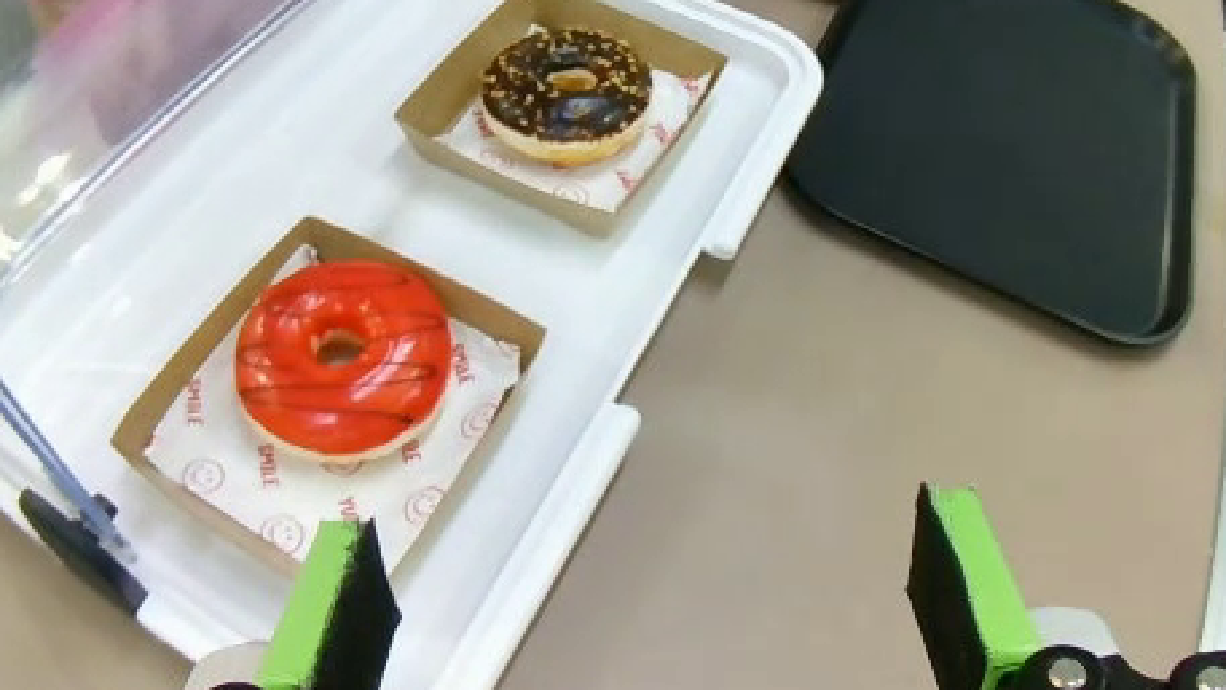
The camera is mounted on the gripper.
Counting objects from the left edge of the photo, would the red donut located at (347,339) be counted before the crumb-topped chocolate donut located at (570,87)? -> yes
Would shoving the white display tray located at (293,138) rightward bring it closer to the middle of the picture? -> yes
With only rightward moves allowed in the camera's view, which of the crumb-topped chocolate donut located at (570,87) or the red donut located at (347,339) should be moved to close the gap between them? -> the red donut
